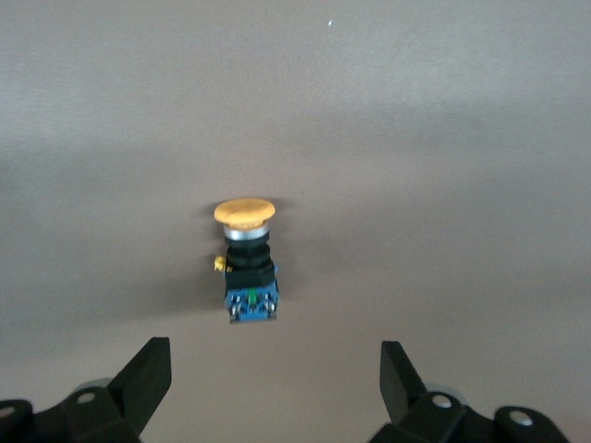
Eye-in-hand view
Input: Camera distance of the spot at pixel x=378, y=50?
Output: 23.1cm.
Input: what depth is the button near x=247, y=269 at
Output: 23.3cm.
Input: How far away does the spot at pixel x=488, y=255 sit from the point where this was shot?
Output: 28.7cm.
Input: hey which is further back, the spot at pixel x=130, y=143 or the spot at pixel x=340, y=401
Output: The spot at pixel x=340, y=401.
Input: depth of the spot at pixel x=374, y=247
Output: 27.1cm.
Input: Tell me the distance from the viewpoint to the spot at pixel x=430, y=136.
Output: 25.3cm.
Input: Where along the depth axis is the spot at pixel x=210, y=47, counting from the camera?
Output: 21.7cm.
